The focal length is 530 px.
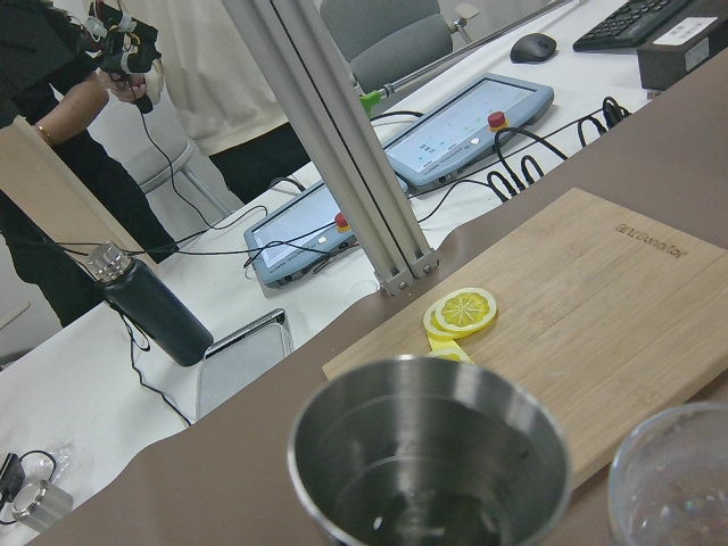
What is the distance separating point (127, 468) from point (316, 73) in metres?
0.450

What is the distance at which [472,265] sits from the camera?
54.5 centimetres

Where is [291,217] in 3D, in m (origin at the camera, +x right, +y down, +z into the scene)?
(-0.138, -0.110, 1.001)

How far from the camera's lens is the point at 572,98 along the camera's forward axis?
3.036 feet

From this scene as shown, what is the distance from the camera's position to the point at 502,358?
1.454 ft

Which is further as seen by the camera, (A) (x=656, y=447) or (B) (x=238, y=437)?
(B) (x=238, y=437)

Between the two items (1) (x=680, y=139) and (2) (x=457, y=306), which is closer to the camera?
(2) (x=457, y=306)

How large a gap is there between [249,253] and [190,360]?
243mm

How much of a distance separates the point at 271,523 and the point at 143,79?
0.968 m

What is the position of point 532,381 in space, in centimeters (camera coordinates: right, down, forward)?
(13.2, 8.3, 41.6)

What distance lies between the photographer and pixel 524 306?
1.555ft

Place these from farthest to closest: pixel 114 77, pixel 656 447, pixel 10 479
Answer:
1. pixel 114 77
2. pixel 10 479
3. pixel 656 447

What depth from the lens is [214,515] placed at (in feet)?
1.574

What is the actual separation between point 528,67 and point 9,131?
0.984 meters

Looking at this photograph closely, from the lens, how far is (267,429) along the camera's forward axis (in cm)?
52.8

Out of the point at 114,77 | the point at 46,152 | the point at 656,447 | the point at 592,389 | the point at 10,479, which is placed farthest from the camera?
the point at 114,77

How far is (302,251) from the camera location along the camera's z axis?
89.4cm

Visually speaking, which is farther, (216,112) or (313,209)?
(216,112)

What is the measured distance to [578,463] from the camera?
357mm

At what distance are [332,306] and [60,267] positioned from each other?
955mm

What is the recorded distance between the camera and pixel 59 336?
115.5 cm

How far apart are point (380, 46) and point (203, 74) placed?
39.03 inches

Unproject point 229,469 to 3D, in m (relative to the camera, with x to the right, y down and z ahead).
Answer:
(-0.131, 0.187, 0.511)
